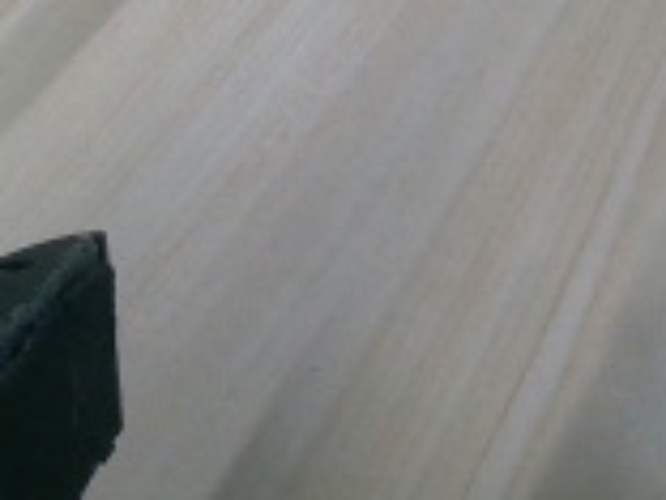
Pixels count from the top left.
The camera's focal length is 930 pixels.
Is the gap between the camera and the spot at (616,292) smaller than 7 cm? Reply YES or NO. NO
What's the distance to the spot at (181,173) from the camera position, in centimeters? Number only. 14.9
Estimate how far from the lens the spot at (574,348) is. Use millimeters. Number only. 136
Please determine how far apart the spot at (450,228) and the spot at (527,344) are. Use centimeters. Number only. 2.2
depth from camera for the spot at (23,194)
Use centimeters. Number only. 14.8
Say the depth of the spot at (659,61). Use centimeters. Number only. 15.7
